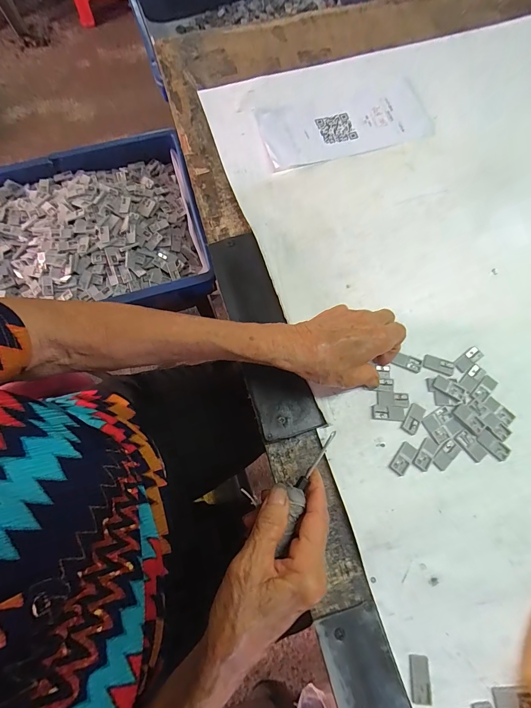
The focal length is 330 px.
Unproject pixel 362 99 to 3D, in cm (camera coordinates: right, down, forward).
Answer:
(12.4, -32.6, 42.2)

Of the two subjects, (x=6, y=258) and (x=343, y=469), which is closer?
(x=343, y=469)

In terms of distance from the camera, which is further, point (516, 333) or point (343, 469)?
point (516, 333)

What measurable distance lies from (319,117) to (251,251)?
221 millimetres

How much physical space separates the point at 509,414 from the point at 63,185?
0.711 m

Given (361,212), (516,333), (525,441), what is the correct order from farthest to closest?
(361,212), (516,333), (525,441)

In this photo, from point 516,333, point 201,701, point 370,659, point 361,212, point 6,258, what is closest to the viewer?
point 201,701

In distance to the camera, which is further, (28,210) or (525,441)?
(28,210)

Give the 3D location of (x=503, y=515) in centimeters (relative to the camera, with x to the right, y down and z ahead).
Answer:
(20.7, 14.1, 28.6)

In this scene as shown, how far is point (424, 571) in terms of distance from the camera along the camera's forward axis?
27.3 centimetres

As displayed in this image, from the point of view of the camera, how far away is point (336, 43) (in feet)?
1.506

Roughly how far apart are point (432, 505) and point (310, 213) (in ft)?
1.038

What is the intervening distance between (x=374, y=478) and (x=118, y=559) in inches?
8.55

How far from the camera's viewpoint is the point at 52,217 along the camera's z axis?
1.691 feet

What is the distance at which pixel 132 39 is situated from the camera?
59.11 inches

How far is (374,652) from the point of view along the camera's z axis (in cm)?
25.2

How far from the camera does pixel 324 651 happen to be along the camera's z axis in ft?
0.833

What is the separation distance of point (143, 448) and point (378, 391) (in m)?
0.249

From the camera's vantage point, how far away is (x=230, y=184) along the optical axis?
39.1 cm

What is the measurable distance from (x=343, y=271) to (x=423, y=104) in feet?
0.882

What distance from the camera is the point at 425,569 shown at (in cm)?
27.3

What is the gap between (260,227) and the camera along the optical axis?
36.3 cm

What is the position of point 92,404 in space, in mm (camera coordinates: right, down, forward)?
(-206, 59, 391)
